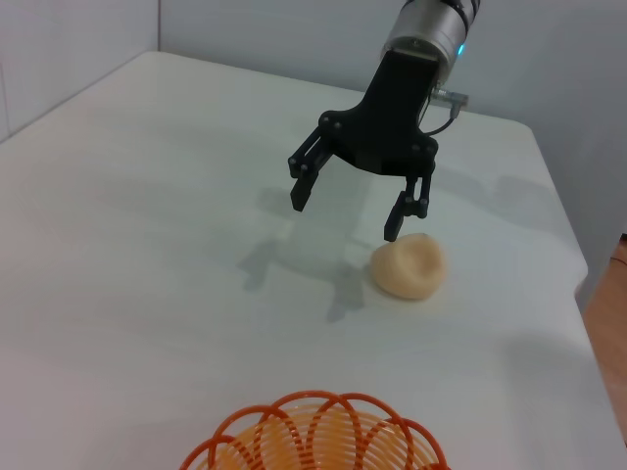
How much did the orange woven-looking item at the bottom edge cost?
I can't tell its price from the photo.

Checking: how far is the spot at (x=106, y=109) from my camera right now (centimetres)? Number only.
72.2

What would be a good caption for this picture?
Robot gripper above a white table

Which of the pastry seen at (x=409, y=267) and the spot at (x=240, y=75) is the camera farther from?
spot at (x=240, y=75)

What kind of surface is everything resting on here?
It looks like a plain, smooth white tabletop.

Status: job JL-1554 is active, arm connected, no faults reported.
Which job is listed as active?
JL-1554

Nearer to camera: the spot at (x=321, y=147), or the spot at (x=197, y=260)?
spot at (x=321, y=147)

